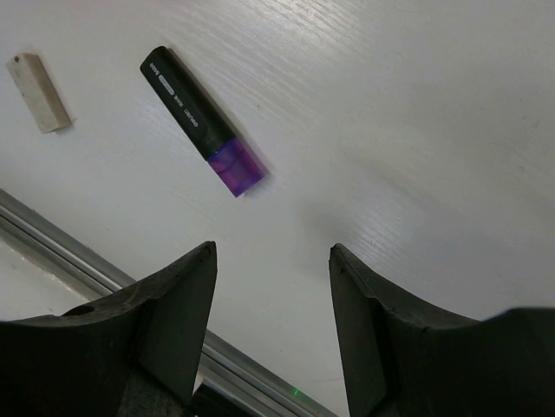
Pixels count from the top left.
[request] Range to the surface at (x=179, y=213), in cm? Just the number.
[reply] 26.4
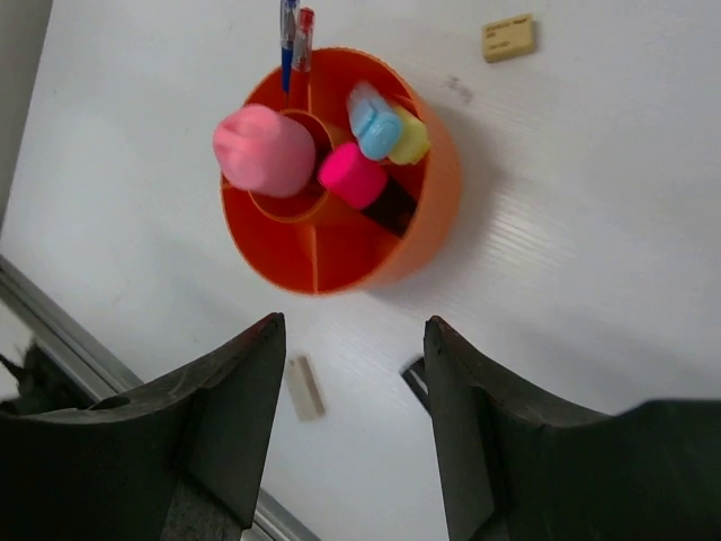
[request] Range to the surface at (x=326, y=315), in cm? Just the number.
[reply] 37.2
